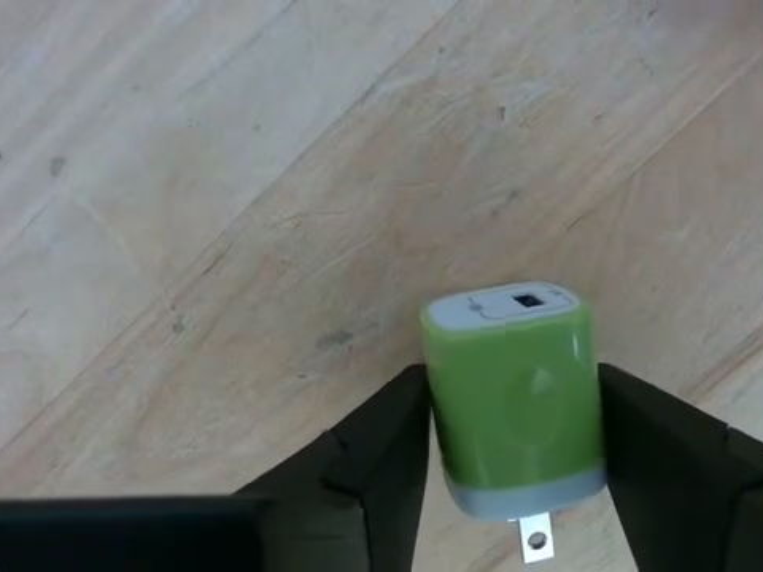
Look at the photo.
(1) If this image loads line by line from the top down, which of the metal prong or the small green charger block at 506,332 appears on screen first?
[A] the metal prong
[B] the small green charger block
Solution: B
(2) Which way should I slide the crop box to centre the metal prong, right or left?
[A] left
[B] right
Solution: B
